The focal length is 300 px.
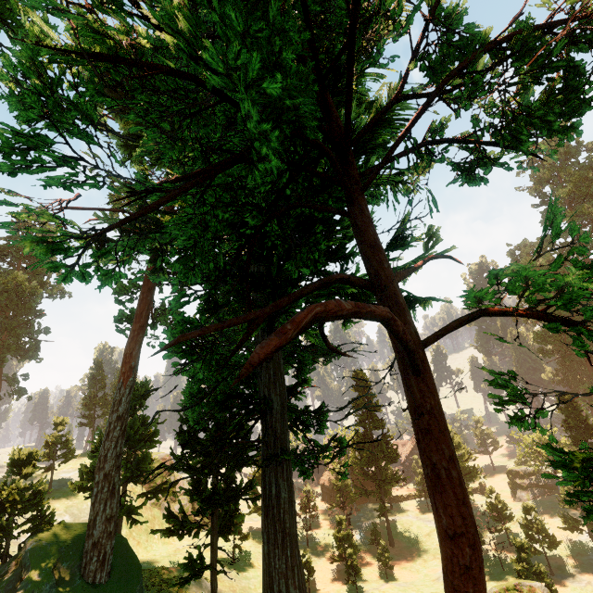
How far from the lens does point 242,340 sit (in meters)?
3.72

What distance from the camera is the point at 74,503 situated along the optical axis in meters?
35.4

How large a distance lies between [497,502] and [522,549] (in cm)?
1476

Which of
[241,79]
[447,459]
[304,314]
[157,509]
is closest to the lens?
[304,314]

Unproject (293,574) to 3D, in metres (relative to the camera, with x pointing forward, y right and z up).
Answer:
(10.89, -0.12, -10.23)

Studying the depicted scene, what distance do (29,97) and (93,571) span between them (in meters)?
25.0

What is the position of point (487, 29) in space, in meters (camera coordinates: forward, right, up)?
(4.11, 2.65, 3.70)

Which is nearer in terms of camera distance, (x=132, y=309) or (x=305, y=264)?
(x=305, y=264)

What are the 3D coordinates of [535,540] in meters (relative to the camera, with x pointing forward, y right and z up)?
(31.05, 24.98, -25.57)

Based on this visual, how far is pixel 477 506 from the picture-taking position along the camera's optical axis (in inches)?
1966

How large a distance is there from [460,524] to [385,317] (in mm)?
3254

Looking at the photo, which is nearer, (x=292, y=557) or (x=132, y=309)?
(x=292, y=557)

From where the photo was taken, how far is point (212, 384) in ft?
64.1

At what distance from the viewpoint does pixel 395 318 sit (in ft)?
6.51

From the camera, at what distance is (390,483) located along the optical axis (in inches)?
1681

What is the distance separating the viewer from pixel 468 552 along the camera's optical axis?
3.36 meters

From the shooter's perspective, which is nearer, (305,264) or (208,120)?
(208,120)

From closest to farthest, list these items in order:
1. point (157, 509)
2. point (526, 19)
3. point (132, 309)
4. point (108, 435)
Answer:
point (526, 19)
point (108, 435)
point (132, 309)
point (157, 509)

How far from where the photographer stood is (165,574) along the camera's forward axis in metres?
26.8

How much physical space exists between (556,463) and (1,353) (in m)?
58.1

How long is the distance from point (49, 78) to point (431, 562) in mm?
53534

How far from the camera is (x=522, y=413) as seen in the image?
4.49 metres

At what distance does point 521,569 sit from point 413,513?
101 feet
